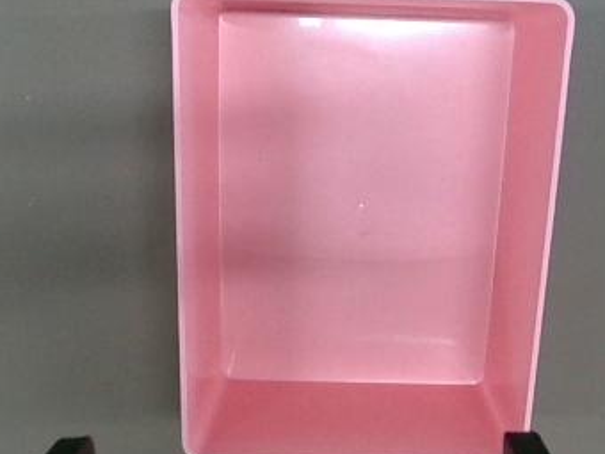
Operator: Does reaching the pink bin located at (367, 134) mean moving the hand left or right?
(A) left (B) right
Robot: B
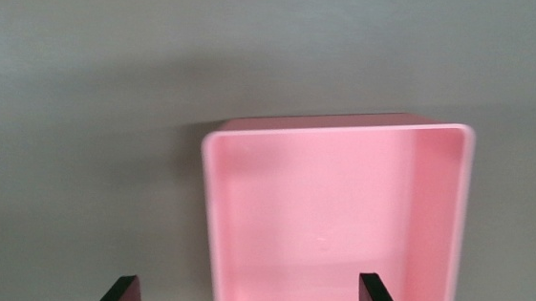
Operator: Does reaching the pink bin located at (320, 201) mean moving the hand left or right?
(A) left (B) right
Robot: B
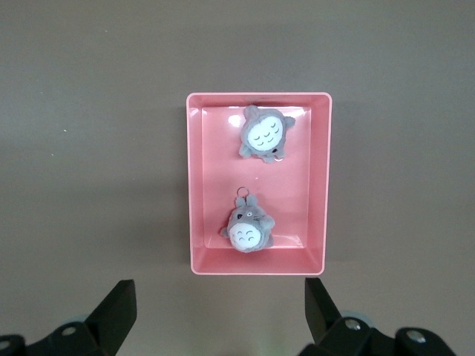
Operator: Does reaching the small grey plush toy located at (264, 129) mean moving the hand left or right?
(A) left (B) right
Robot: B
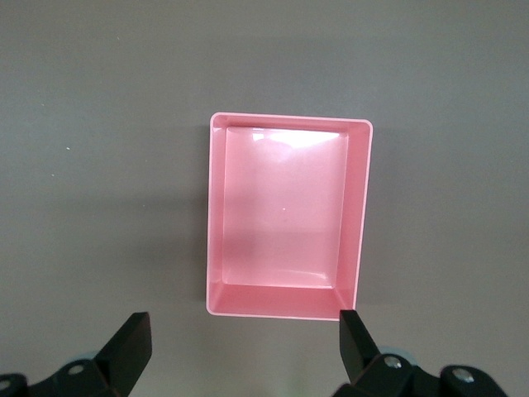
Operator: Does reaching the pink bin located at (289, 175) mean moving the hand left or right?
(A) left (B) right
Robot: B
